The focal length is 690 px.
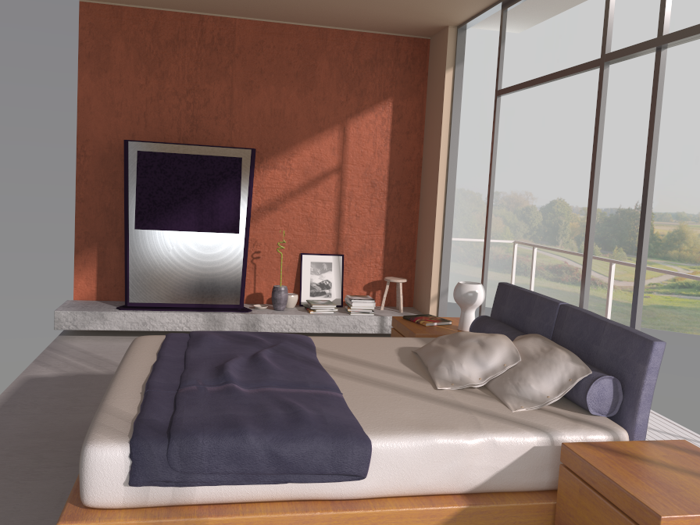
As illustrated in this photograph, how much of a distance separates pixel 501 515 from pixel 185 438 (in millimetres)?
1277

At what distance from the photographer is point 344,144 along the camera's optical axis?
7231 millimetres

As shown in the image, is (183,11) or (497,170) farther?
(497,170)

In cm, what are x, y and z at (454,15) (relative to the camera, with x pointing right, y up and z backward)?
(96, 227, -631)

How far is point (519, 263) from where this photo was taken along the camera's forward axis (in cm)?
2356

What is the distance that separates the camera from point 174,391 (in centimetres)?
307

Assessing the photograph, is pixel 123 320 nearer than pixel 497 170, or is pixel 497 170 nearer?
pixel 123 320

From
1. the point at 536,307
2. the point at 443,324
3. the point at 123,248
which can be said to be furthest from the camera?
the point at 123,248

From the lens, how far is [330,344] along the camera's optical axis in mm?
4219

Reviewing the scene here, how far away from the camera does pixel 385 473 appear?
2.72 metres

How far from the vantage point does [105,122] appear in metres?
6.75

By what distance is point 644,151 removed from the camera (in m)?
21.5

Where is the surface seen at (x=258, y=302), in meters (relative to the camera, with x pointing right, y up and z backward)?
(-0.96, -0.42, -7.25)

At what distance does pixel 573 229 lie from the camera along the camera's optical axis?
22.6 m

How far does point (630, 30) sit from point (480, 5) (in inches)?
707

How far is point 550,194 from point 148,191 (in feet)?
61.0

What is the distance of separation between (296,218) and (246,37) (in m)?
1.87

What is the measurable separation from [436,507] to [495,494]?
0.95 ft

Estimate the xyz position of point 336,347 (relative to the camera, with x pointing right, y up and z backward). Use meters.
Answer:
(-0.08, -0.51, -4.17)

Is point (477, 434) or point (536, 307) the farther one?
point (536, 307)

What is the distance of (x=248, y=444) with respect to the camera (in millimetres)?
2566

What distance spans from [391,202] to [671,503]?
17.7 ft

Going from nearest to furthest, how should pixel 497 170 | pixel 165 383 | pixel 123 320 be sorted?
pixel 165 383
pixel 123 320
pixel 497 170
